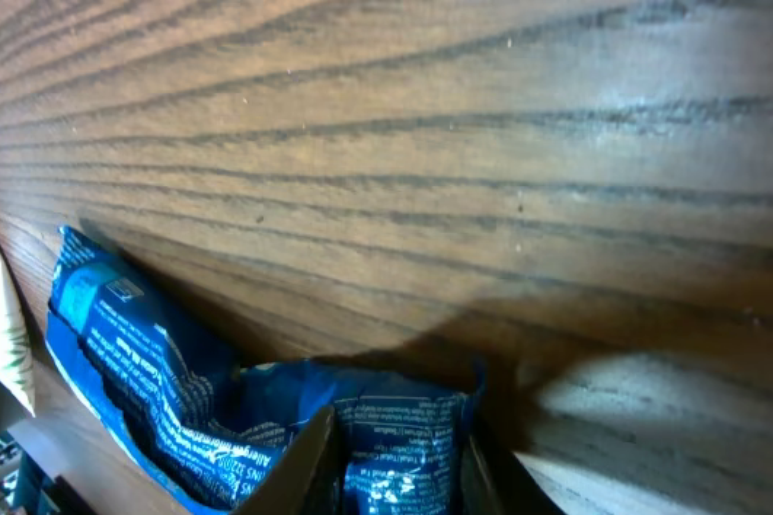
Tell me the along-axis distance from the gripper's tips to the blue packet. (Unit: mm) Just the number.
21
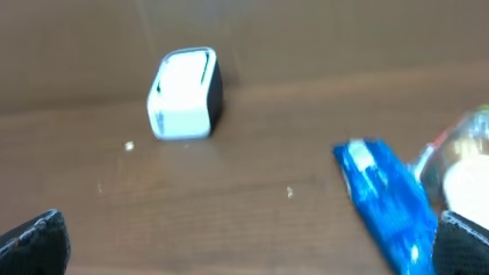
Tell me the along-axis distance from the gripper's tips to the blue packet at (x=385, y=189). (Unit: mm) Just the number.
189
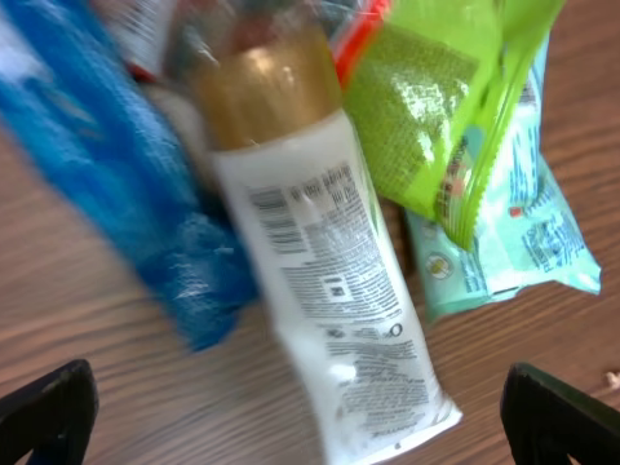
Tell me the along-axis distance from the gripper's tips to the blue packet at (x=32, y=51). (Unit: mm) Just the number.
81
